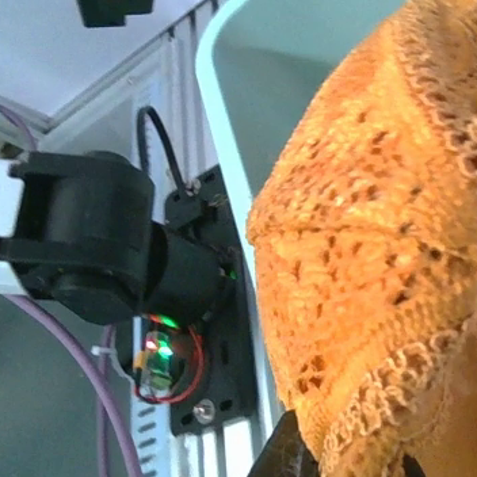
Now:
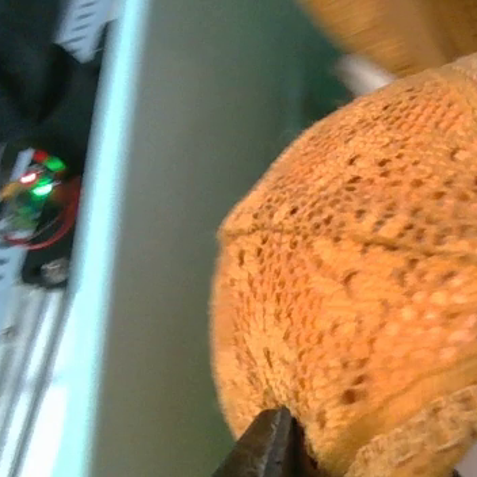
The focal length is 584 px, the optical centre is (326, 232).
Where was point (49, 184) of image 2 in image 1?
[169, 343]
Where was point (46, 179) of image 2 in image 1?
[165, 340]
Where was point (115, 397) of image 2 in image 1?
hidden
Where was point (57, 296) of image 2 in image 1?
[211, 434]
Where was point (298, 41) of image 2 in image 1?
hidden
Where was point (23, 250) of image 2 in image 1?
[168, 405]
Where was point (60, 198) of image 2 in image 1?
[181, 352]
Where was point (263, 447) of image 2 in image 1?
on the gripper
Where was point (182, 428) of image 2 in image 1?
hidden
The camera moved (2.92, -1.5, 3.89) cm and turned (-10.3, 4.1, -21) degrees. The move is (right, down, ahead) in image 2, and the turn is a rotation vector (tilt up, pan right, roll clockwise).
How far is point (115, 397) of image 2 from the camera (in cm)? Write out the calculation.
Match in image 1: hidden, so can't triangulate
Depth ≈ 14.6 cm
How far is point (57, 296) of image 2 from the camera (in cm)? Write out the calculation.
Match in image 1: (211, 434)
Lens distortion: small
Without the rotation = (211, 434) rotated by (10.3, -4.1, 21) degrees = (128, 267)
Disparity in x = 128 - 57 = 71 px
Pixels from centre = 128 - 326 = -198 px
Depth = (focal length × move right - pixels from centre × move ahead) / disparity = (584 × 2.92 - (-198) × 3.89) / 71 = (1705.28 - (-770.22)) / 71 = 2475.5 / 71 = 34.9 cm
